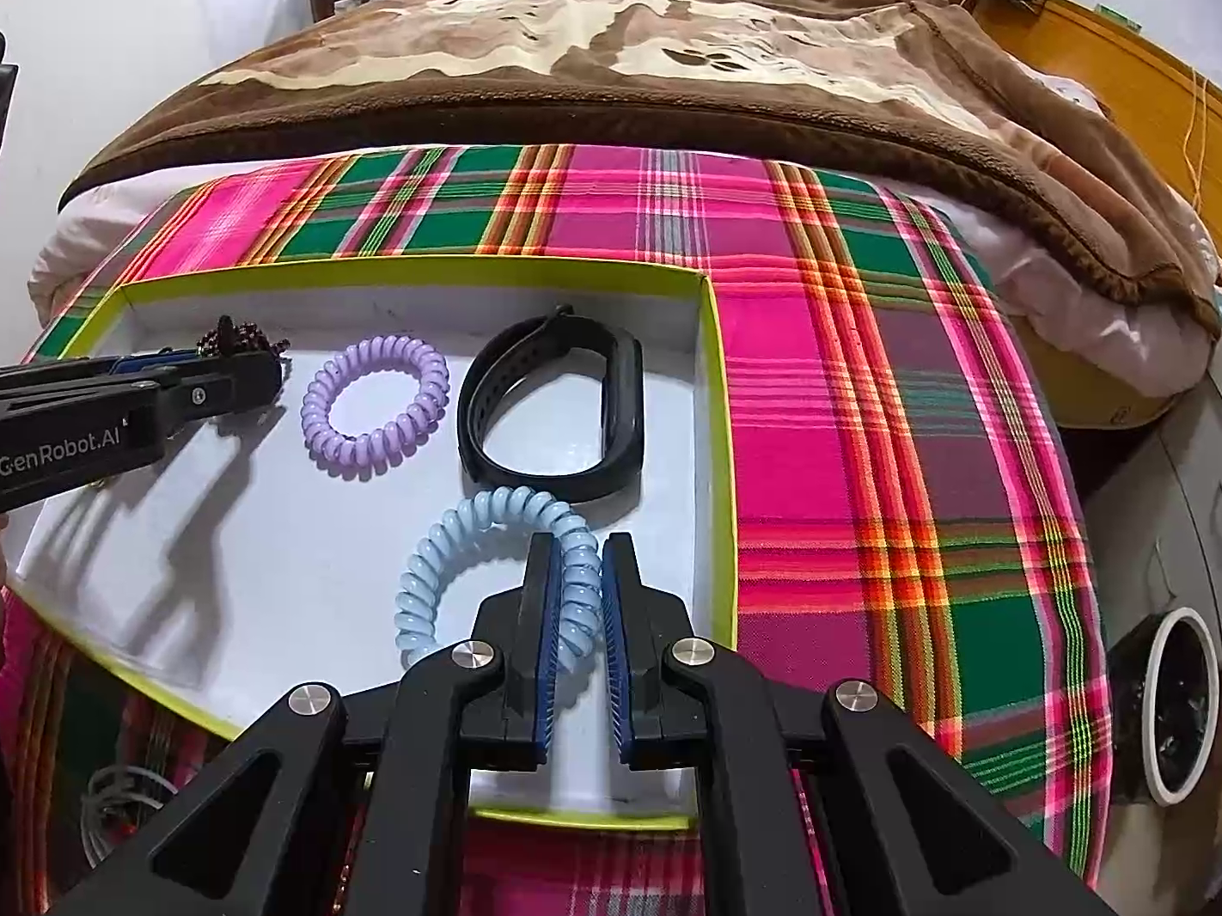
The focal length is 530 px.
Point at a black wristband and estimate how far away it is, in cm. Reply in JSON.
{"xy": [525, 347], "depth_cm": 16.5}
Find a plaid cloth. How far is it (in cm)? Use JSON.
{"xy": [925, 564], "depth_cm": 12.8}
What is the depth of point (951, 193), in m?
0.338
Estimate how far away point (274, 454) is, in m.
0.159
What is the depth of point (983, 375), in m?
0.170
